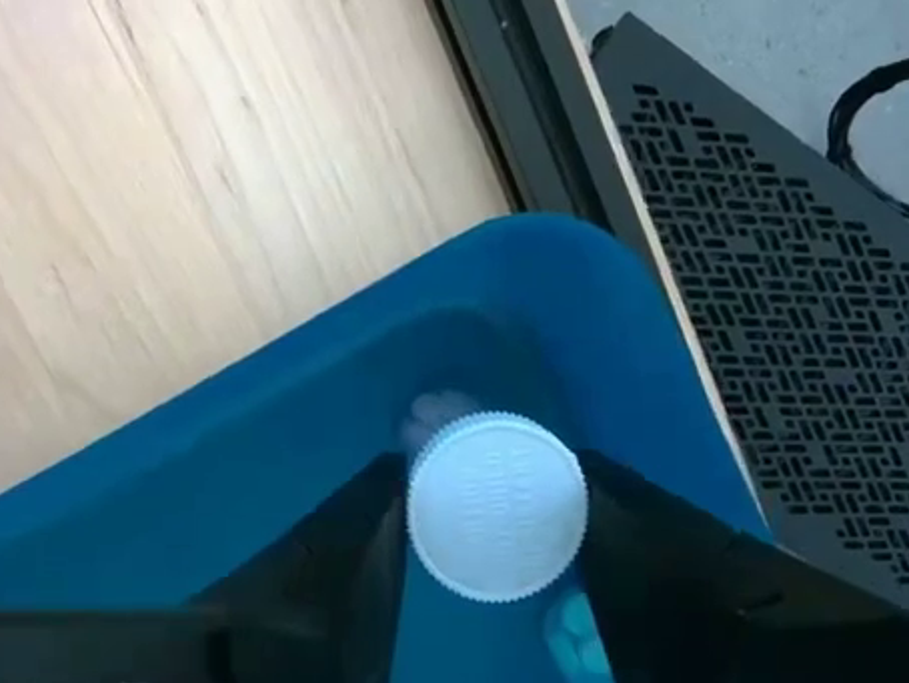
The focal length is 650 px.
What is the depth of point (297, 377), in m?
0.148
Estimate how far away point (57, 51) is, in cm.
13.9
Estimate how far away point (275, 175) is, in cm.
14.6
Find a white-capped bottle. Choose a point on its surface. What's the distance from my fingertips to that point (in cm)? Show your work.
Where the fingertips would meet: at (487, 474), depth ≈ 10.9 cm
White-capped bottle: at (495, 507), depth ≈ 9.3 cm
Ahead = object depth − fingertip depth = 9.3 − 10.9 = -1.6 cm
Right of the fingertips ≈ 0.0 cm
Down from the fingertips ≈ 0.2 cm
Total distance = √(ahead² + right² + down²) = √((-1.6)² + 0.0² + 0.2²) = 1.6 cm
